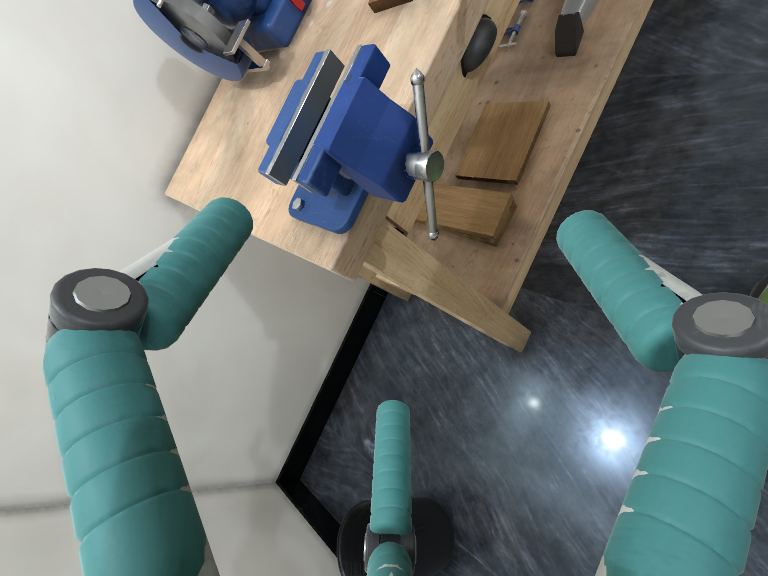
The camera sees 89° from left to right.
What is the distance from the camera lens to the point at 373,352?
59.29 inches

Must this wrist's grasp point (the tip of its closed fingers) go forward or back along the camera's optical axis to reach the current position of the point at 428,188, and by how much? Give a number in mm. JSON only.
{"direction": "forward", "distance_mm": 255}

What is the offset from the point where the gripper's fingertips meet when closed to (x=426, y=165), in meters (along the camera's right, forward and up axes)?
(0.034, 0.230, 0.118)

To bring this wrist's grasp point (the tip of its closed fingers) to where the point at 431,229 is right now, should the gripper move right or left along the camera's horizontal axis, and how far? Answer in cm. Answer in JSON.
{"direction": "right", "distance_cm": 4.5}

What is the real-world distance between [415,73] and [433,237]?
156 millimetres

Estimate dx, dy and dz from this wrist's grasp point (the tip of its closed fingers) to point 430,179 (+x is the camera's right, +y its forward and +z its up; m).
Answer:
(0.039, 0.239, 0.107)

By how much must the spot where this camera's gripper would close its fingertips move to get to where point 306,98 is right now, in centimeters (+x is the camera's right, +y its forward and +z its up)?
(-8.4, 26.2, 19.6)

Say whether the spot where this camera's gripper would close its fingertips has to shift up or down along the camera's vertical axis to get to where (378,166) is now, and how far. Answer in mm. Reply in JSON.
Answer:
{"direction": "up", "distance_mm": 119}

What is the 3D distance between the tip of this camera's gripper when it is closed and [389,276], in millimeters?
508

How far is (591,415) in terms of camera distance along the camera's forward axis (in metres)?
1.028

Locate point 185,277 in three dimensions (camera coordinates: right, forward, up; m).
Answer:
(-0.041, 0.081, 0.002)

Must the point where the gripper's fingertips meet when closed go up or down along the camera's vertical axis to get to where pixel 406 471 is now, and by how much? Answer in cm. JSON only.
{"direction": "down", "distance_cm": 6.1}

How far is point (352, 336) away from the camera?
58.35 inches

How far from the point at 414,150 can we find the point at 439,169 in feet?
0.099

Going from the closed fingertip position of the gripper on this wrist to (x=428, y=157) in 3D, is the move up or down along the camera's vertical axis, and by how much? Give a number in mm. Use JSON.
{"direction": "up", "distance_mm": 125}

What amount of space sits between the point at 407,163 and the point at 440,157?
32mm

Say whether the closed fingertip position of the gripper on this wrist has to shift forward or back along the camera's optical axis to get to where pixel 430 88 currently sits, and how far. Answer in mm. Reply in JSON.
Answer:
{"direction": "forward", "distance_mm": 374}

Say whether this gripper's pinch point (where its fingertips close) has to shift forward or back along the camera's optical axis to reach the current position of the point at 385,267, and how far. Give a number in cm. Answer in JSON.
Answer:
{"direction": "forward", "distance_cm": 48.9}

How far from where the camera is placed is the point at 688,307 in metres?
0.069

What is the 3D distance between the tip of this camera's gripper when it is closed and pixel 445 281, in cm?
63.6
